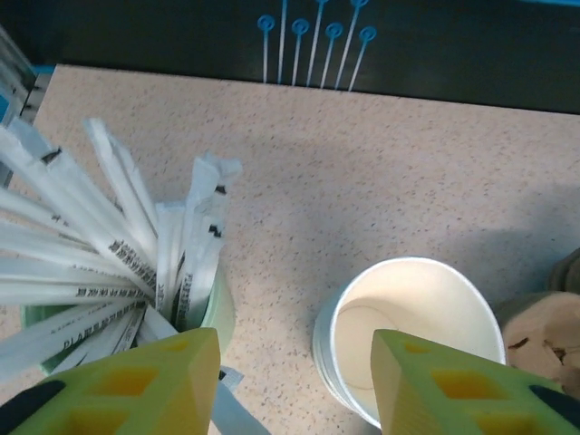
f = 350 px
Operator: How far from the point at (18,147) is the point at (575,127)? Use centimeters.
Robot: About 59.4 centimeters
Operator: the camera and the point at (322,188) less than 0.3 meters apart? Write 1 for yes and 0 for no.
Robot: 0
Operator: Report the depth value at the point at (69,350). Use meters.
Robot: About 0.199 meters
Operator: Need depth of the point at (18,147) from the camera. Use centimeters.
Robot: About 15.7 centimeters
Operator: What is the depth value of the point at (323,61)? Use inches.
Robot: About 16.4 inches
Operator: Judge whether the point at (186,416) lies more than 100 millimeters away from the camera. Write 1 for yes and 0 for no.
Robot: 0
